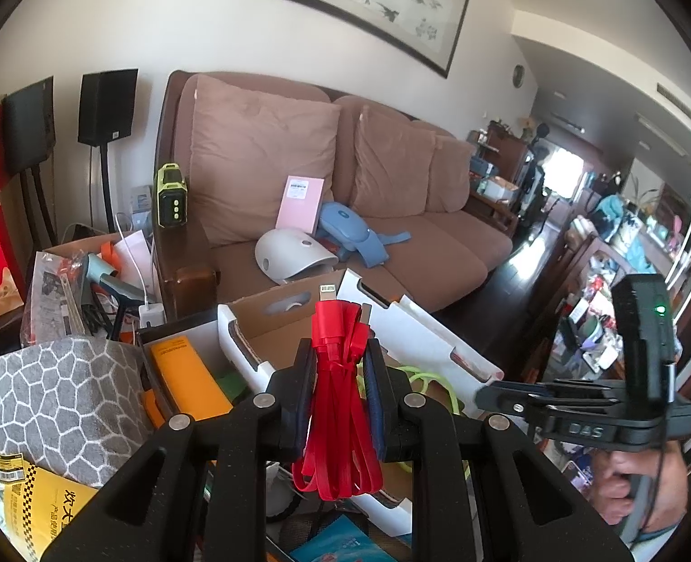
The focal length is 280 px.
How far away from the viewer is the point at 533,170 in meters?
2.661

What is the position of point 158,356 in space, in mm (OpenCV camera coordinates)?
(-155, 64, 189)

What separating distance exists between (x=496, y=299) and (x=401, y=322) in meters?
1.945

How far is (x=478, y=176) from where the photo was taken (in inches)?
82.12

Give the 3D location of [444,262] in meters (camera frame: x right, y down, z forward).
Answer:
(0.401, -0.072, 1.083)

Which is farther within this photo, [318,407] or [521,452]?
[318,407]

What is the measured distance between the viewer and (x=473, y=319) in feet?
5.323

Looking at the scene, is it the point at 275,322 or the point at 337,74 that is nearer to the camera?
the point at 275,322

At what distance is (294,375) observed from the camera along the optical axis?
3.70 inches

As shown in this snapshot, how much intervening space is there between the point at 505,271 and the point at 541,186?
6.282ft

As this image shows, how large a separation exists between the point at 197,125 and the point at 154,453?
851mm

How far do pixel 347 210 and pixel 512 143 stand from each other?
2.466m

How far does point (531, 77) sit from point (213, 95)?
3.908 metres

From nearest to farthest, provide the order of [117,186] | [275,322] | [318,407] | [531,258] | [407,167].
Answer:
1. [318,407]
2. [275,322]
3. [117,186]
4. [407,167]
5. [531,258]

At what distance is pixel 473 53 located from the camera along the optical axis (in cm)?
149.2

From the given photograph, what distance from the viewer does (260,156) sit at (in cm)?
75.3

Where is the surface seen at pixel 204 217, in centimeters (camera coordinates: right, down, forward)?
(-38.8, -17.4, 69.0)

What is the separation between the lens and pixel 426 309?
36.75 inches

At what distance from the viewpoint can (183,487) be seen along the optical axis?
0.149ft

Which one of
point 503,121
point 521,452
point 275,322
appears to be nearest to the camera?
point 521,452

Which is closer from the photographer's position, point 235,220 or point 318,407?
point 318,407

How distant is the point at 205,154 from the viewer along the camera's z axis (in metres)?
0.654

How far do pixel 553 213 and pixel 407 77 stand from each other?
12.636ft
